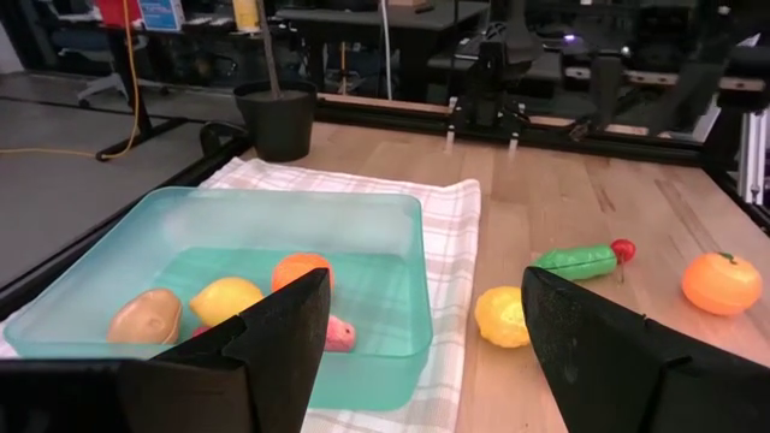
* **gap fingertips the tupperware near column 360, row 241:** 0.292 m
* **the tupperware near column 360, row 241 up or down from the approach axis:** down
